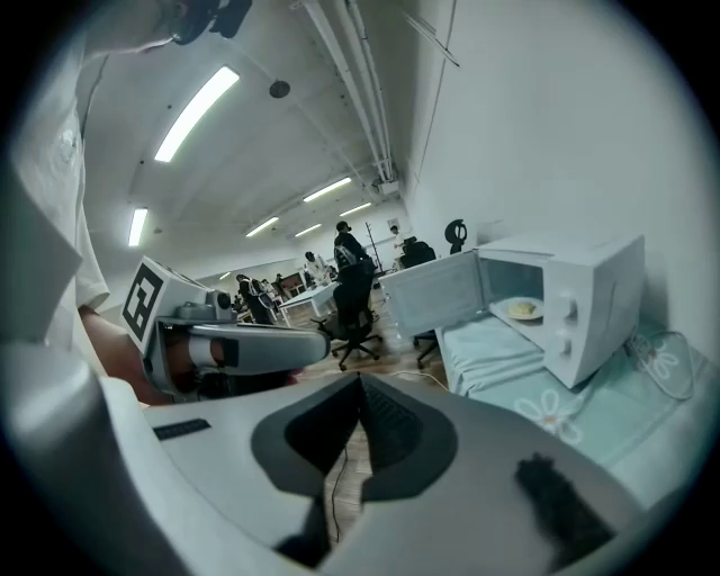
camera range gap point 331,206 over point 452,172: 3.52 m
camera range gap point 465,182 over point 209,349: 1.10 m
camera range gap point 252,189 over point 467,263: 2.60 m
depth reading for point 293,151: 2.56 m
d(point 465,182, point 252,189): 4.09 m
